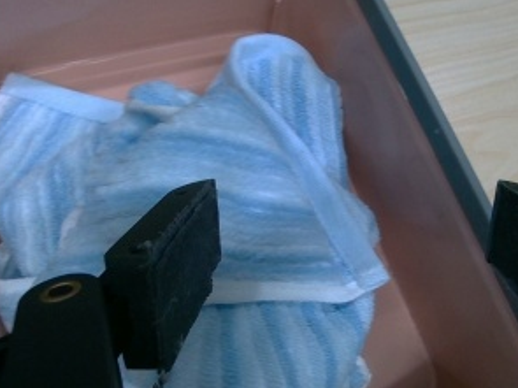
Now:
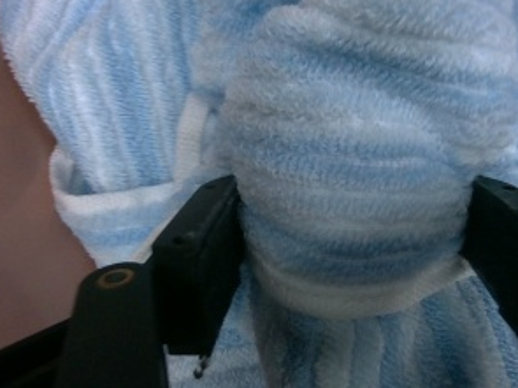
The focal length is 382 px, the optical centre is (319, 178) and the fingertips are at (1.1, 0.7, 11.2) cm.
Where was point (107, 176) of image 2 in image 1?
[34, 265]
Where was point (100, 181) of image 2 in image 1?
[28, 268]
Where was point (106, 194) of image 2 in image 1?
[30, 277]
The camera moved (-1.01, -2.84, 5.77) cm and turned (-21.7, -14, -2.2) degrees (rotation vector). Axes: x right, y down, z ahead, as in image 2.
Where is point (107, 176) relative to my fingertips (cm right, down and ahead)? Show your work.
Same point in image 1: (34, 265)
Lens distortion: small
With the camera's turn undone = (34, 265) rotated by (21.7, 14, 2.2) degrees = (161, 108)
Parallax in y = 108 - 176 = -68 px
Pixels from centre = 108 - 178 = -70 px
Depth = (focal length * move down - pixels from centre * move ahead) / parallax = (382 * (-2.84) - (-70) * 5.77) / (-68) = (-1084.88 - (-403.9)) / (-68) = -680.98 / (-68) = 10.0 cm
Right of the camera = (x - centre x) * depth / focal length = (107 - 319) * 10.0 / 382 = -5.5 cm
Down from the camera = (y - centre y) * depth / focal length = (176 - 178) * 10.0 / 382 = -0.1 cm
Offset = (right, down, depth) - fingertips = (-5.5, -0.1, 10.0) - (1.1, 0.7, 11.2) = (-6.6, -0.8, -1.2) cm
Between the fingers? no
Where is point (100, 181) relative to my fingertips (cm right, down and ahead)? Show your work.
Same point in image 1: (28, 268)
Lens distortion: small
With the camera's turn undone = (28, 268) rotated by (21.7, 14, 2.2) degrees = (157, 110)
Parallax in y = 110 - 181 = -71 px
Pixels from centre = 110 - 178 = -68 px
Depth = (focal length * move down - pixels from centre * move ahead) / parallax = (382 * (-2.84) - (-68) * 5.77) / (-71) = (-1084.88 - (-392.36)) / (-71) = -692.52 / (-71) = 9.8 cm
Right of the camera = (x - centre x) * depth / focal length = (100 - 319) * 9.8 / 382 = -5.6 cm
Down from the camera = (y - centre y) * depth / focal length = (181 - 178) * 9.8 / 382 = 0.1 cm
Offset = (right, down, depth) - fingertips = (-5.6, 0.1, 9.8) - (1.1, 0.7, 11.2) = (-6.7, -0.6, -1.4) cm
Between the fingers? no
